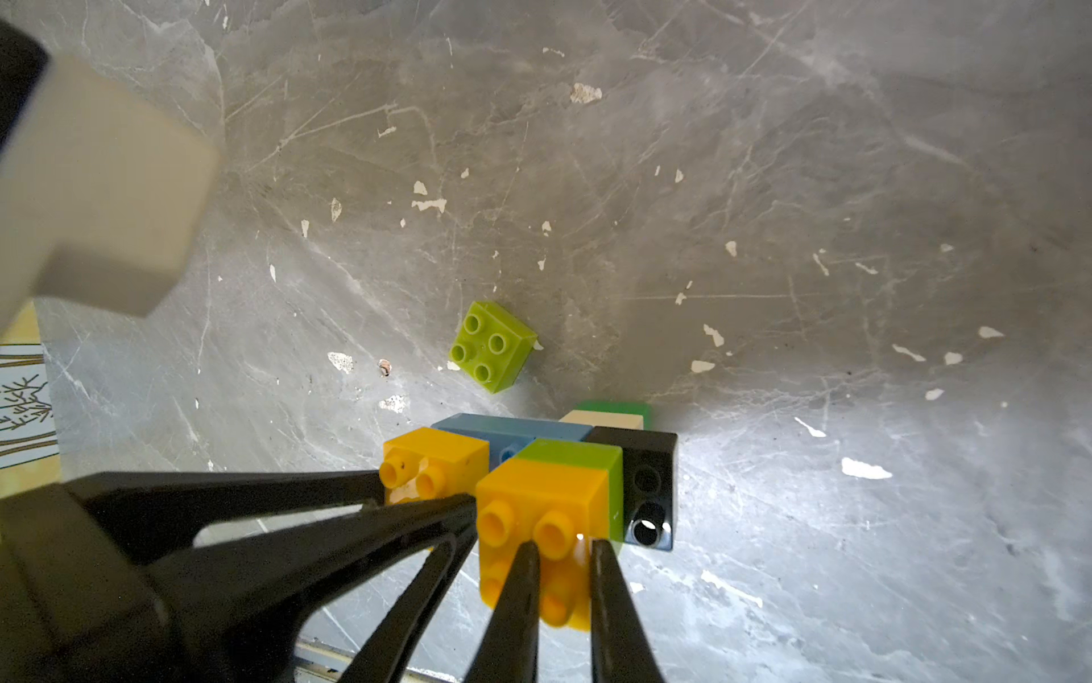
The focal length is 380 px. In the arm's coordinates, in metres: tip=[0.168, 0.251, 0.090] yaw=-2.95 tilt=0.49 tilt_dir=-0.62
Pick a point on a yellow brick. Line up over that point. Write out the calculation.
Yellow brick: pixel (434, 463)
Spot straight below the gripper: (562, 560)
Gap right in the picture ≈ -0.050 m
Gap up in the picture ≈ 0.010 m
Picture right, in the arm's axes = (cos(yaw), sin(yaw)) = (cos(-2.95), sin(-2.95)) = (-0.982, -0.190)
Picture up, in the arm's axes = (-sin(yaw), cos(yaw)) = (0.190, -0.982)
Move = gap right × picture right + gap up × picture up = -0.050 × (-0.982, -0.190) + 0.010 × (0.190, -0.982) = (0.051, 0.000) m
Target = tip + move = (0.168, 0.251) + (0.051, 0.000) = (0.219, 0.251) m
Length of the move = √(0.051² + 0.000²) = 0.051 m
Lined up before moving (within 0.02 m)? 0.051 ≥ 0.02, so no
